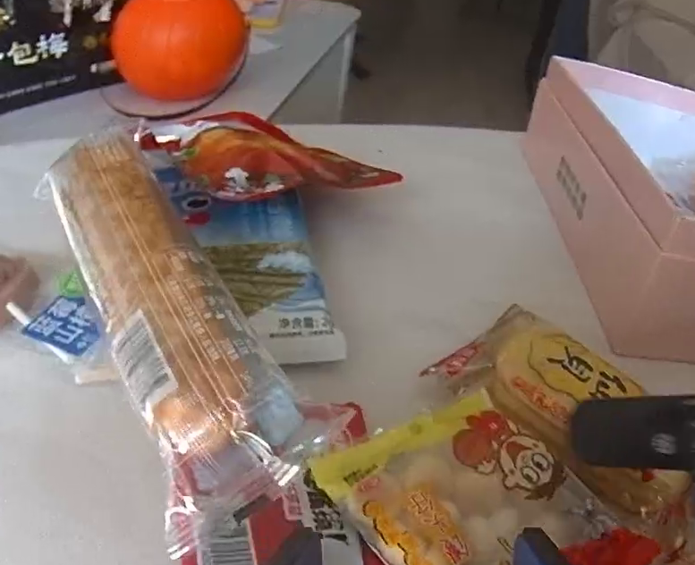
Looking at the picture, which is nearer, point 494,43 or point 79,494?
point 79,494

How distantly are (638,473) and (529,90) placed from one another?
2287 millimetres

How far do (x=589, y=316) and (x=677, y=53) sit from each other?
1328mm

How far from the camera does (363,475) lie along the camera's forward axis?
0.177 metres

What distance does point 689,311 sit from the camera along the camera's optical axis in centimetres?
24.2

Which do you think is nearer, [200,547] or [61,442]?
[200,547]

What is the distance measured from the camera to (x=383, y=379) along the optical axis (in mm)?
229

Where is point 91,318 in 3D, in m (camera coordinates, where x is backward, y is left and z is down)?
(-0.218, 0.088, 0.010)

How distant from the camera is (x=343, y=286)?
27.1cm

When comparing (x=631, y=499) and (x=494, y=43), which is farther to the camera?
(x=494, y=43)

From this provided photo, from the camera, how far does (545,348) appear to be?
21.6cm

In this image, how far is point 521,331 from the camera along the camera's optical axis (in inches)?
8.88

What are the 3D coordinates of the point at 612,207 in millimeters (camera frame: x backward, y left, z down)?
(-277, -114, -35)

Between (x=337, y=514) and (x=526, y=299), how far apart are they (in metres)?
0.143

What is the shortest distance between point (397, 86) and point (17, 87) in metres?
1.575

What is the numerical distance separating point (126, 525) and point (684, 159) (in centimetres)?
40.0

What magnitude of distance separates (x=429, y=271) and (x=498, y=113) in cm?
189.0

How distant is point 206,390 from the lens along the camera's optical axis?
0.163 metres

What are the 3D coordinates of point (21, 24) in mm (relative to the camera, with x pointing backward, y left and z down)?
(-666, 376, -307)

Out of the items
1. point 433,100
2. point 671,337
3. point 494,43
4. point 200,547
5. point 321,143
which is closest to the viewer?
point 200,547

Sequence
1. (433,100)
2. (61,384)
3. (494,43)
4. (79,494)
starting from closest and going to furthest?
(79,494) → (61,384) → (433,100) → (494,43)

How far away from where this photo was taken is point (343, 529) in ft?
0.573

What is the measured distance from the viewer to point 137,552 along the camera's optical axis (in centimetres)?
16.3
